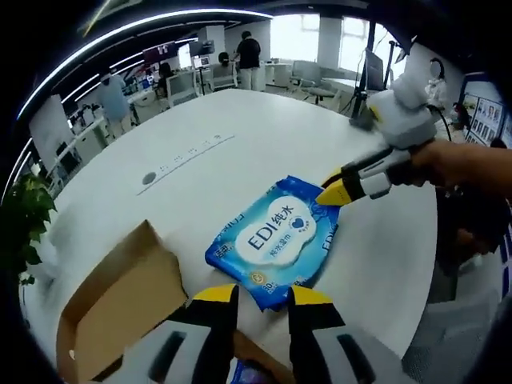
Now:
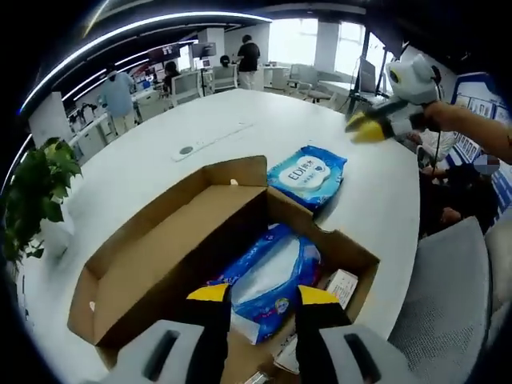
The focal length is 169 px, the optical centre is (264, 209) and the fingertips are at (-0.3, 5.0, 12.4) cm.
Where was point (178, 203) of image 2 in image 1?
[127, 264]
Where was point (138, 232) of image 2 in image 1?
[100, 288]
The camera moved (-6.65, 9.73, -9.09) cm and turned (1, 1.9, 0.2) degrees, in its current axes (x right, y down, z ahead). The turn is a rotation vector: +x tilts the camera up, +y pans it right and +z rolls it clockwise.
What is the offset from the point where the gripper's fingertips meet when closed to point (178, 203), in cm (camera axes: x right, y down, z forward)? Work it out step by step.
Match in image 1: (127, 264)
Lens distortion: too large to triangulate
Estimated depth ≈ 26.6 cm
Right of the camera ≈ -14.7 cm
Down from the camera ≈ -1.0 cm
From the fingertips = (right, down, depth) − fingertips = (-14.7, -1.0, 26.6) − (-0.3, 5.0, 12.4) = (-14.4, -6.0, 14.2) cm
Would the fingertips close on that exact spot? no
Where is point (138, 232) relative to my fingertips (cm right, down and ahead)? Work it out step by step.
Match in image 1: (100, 288)
Lens distortion: too large to triangulate
Estimated depth ≈ 22.0 cm
Right of the camera ≈ -20.6 cm
Down from the camera ≈ 3.8 cm
From the fingertips = (right, down, depth) − fingertips = (-20.6, 3.8, 22.0) − (-0.3, 5.0, 12.4) = (-20.3, -1.2, 9.6) cm
Would the fingertips close on that exact spot? no
